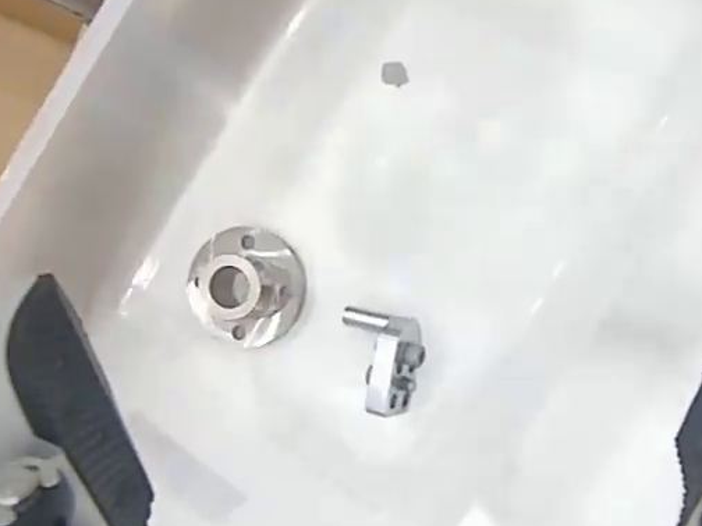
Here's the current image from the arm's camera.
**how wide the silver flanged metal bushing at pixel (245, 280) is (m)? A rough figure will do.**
0.05 m

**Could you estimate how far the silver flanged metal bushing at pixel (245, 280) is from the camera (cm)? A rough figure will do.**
30 cm

